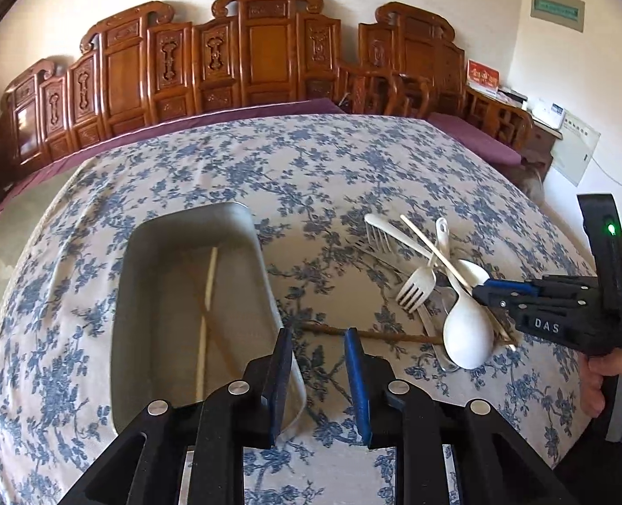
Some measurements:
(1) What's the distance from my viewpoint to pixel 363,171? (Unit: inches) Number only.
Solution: 16.4
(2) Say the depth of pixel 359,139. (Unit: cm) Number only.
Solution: 52.8
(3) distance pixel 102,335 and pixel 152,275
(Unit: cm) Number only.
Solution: 8.3
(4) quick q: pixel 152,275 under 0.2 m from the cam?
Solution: no
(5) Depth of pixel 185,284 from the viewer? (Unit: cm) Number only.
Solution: 24.3
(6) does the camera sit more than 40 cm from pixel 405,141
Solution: yes
